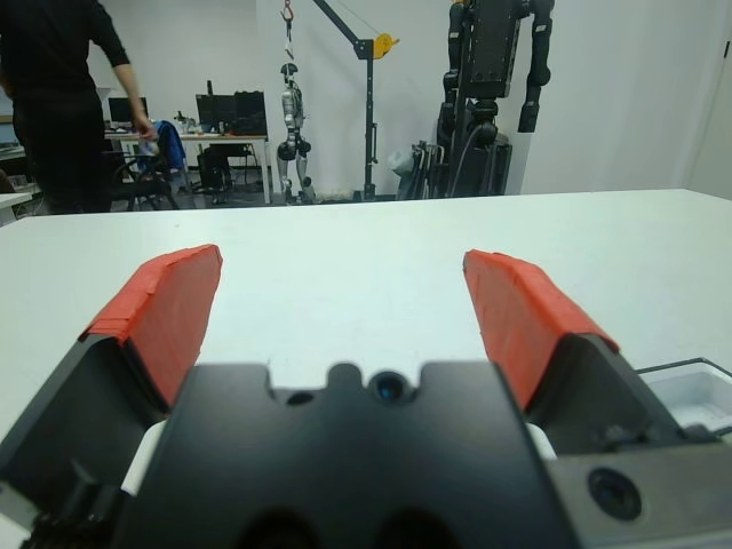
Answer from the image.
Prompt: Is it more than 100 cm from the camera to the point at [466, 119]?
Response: yes

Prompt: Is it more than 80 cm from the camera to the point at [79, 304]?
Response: no

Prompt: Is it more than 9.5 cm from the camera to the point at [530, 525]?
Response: no

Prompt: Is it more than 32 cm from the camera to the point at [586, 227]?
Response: yes

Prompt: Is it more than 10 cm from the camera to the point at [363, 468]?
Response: no

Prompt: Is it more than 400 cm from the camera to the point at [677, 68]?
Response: no

